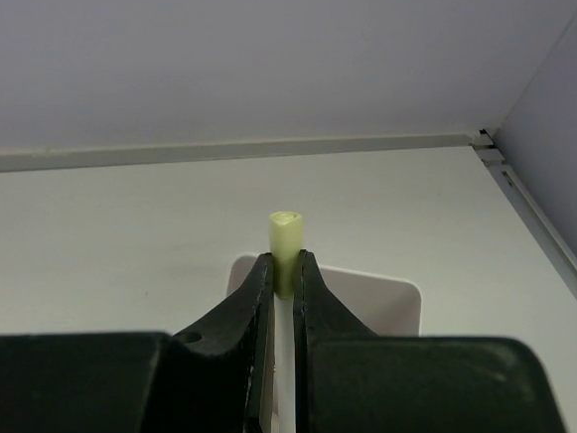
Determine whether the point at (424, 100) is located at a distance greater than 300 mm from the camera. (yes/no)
Yes.
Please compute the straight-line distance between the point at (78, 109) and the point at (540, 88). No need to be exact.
509 mm.
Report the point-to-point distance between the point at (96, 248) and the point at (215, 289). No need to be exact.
106 mm.
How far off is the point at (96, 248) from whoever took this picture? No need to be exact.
332 mm.
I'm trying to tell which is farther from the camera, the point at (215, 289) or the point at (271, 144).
The point at (271, 144).
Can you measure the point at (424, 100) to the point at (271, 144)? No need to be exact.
191 mm.
